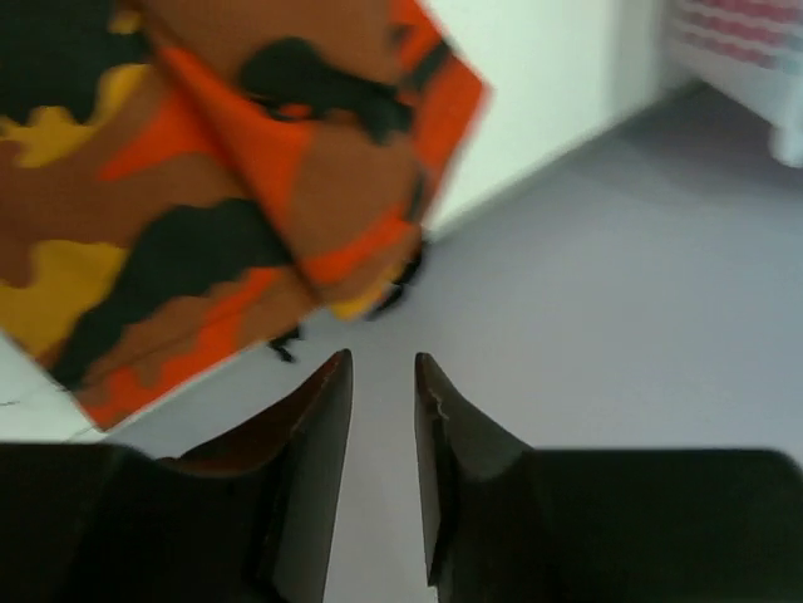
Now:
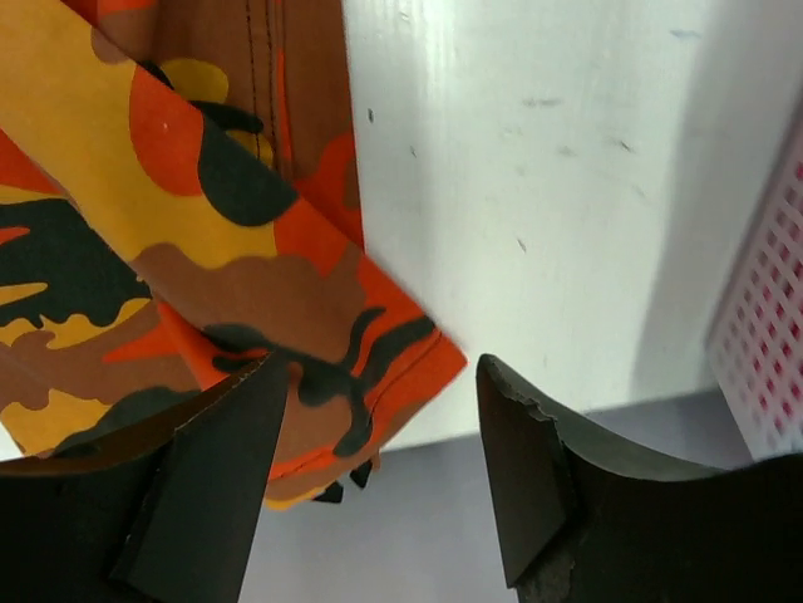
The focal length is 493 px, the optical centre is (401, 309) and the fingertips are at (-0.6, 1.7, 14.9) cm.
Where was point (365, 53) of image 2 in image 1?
out of view
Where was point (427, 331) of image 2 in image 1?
[447, 57]
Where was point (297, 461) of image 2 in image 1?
[365, 240]
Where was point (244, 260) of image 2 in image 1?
out of view
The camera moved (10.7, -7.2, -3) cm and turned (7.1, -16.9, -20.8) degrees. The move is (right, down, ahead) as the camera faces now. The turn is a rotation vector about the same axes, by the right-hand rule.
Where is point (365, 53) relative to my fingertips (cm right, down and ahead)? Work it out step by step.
In image 1: out of view, so can't triangulate
Depth by eye ≈ 17.7 cm
Right of the camera = (x - centre x) * depth / focal length = (365 - 401) * 17.7 / 493 = -1.3 cm
Down from the camera = (y - centre y) * depth / focal length = (53 - 309) * 17.7 / 493 = -9.2 cm
Offset = (right, down, depth) - fingertips = (-1.3, -9.2, 17.7) - (-0.6, 1.7, 14.9) = (-0.7, -10.9, 2.8) cm
Between the fingers? no
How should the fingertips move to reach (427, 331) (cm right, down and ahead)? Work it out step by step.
In image 1: (447, 57)
Lens distortion: small
Corrected for the turn = (447, 57) rotated by (-7.1, 16.9, 20.8) degrees = (676, 169)
Parallax in x = 676 - 427 = 249 px
Pixels from centre = 676 - 401 = 275 px
Depth = (focal length * move right - pixels from centre * move ahead) / parallax = (493 * 10.7 - 275 * (-3)) / 249 = (5275.1 - (-825)) / 249 = 6100.1 / 249 = 24.5 cm
Right of the camera = (x - centre x) * depth / focal length = (427 - 401) * 24.5 / 493 = 1.3 cm
Down from the camera = (y - centre y) * depth / focal length = (331 - 309) * 24.5 / 493 = 1.1 cm
Offset = (right, down, depth) - fingertips = (1.3, 1.1, 24.5) - (-0.6, 1.7, 14.9) = (1.9, -0.6, 9.6) cm
Between the fingers? no
